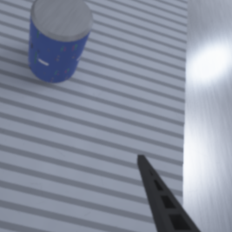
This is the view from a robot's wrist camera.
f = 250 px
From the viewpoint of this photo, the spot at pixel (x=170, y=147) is 39.5 centimetres away.
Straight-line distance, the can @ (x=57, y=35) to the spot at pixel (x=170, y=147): 23.3 centimetres.
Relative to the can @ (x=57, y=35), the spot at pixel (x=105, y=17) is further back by 17.6 centimetres.
